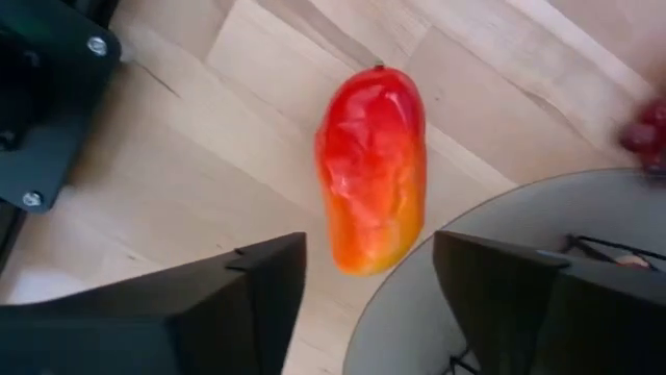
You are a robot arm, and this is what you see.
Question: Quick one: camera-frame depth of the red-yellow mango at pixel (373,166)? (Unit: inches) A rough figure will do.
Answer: 7 inches from the camera.

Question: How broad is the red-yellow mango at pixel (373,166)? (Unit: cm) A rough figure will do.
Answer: It's about 6 centimetres across.

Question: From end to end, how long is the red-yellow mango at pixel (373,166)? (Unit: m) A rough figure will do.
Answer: 0.11 metres.

